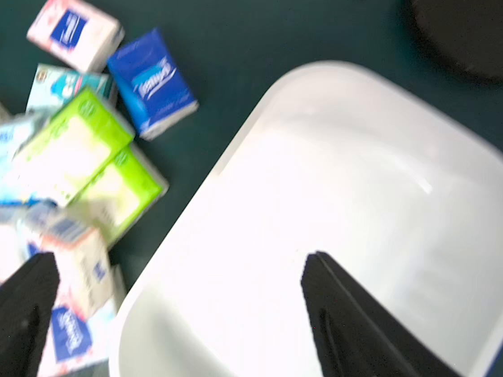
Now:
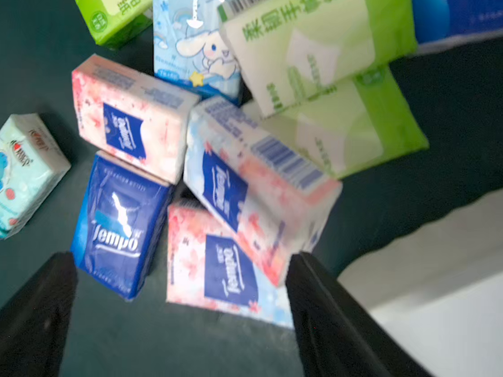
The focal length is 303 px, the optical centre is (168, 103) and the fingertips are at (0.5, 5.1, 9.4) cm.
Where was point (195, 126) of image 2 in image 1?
[20, 229]
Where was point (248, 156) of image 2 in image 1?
[45, 234]
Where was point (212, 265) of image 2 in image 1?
[57, 333]
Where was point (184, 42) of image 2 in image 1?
[6, 175]
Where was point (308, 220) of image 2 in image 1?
[79, 259]
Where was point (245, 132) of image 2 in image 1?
[48, 221]
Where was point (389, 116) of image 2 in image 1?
[135, 178]
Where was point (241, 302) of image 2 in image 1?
[82, 351]
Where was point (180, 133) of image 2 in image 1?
[14, 239]
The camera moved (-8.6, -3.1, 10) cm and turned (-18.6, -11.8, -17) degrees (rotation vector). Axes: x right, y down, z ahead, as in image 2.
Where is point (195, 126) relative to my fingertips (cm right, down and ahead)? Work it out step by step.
Match in image 1: (20, 229)
Lens distortion: small
With the camera's turn undone = (20, 229) rotated by (18.6, 11.8, 17) degrees = (84, 87)
Shift in x = 84 - 195 = -111 px
Pixels from centre = 84 - 168 = -84 px
Depth = (focal length * move right - pixels from centre * move ahead) / shift = (303 * (-8.6) - (-84) * 10) / (-111) = (-2605.8 - (-840)) / (-111) = -1765.8 / (-111) = 15.9 cm
Right of the camera = (x - centre x) * depth / focal length = (195 - 168) * 15.9 / 303 = 1.4 cm
Down from the camera = (y - centre y) * depth / focal length = (126 - 103) * 15.9 / 303 = 1.2 cm
From the fingertips = (right, down, depth) - fingertips = (1.4, 1.2, 15.9) - (0.5, 5.1, 9.4) = (0.9, -3.9, 6.5) cm
If I closed now, would that point be between the fingertips? no
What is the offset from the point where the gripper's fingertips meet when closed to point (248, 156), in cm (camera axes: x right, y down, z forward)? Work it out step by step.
Match in image 1: (45, 234)
Lens distortion: small
With the camera's turn undone = (45, 234) rotated by (18.6, 11.8, 17) degrees = (103, 98)
Shift in x = 103 - 248 = -145 px
Pixels from centre = 103 - 168 = -65 px
Depth = (focal length * move right - pixels from centre * move ahead) / shift = (303 * (-8.6) - (-65) * 10) / (-145) = (-2605.8 - (-650)) / (-145) = -1955.8 / (-145) = 13.5 cm
Right of the camera ~ 3.6 cm
Down from the camera ~ 2.2 cm
From the fingertips = (right, down, depth) - fingertips = (3.6, 2.2, 13.5) - (0.5, 5.1, 9.4) = (3.1, -2.9, 4.1) cm
If I closed now, would that point be between the fingertips? no
